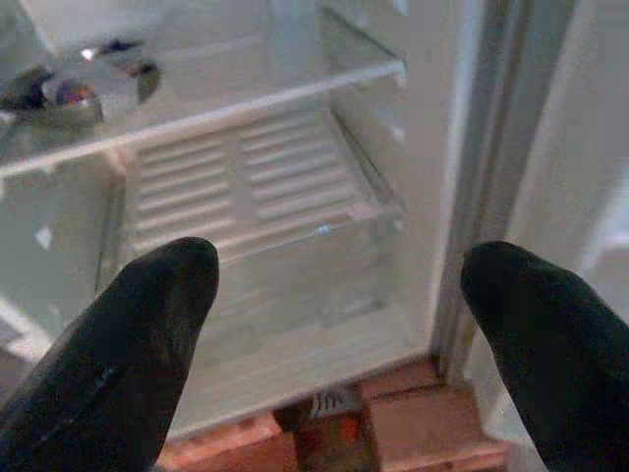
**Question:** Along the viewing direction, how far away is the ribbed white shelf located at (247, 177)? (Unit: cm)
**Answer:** ~52.2 centimetres

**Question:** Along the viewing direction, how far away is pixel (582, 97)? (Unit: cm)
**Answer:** ~20.7 centimetres

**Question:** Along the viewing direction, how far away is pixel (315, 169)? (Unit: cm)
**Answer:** ~52.2 centimetres

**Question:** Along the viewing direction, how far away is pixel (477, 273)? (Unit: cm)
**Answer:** ~9.4 centimetres

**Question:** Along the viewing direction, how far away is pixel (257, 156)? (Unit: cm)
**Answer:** ~55.0 centimetres

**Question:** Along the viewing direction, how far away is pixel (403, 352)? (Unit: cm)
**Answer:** ~61.4 centimetres

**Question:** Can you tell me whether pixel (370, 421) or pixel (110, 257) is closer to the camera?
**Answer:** Pixel (110, 257)

